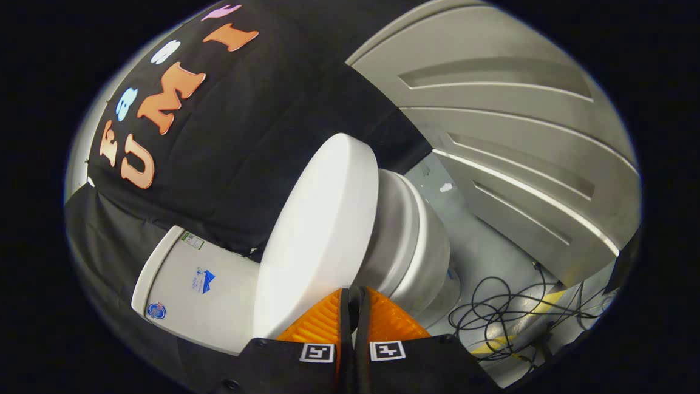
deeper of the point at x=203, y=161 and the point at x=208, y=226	point at x=208, y=226
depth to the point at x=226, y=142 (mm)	743
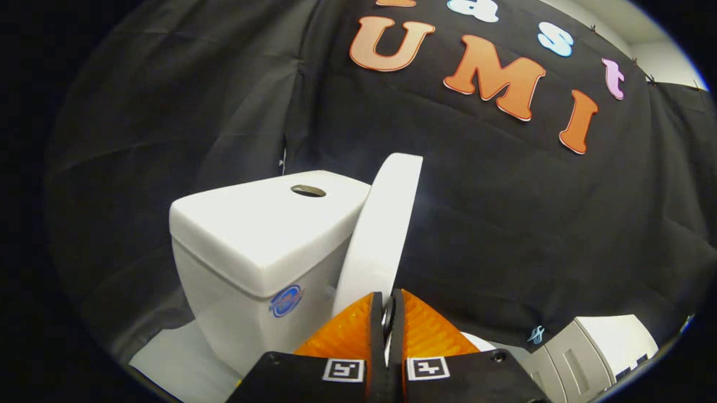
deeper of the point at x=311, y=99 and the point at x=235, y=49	point at x=311, y=99
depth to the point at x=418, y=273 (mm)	1134
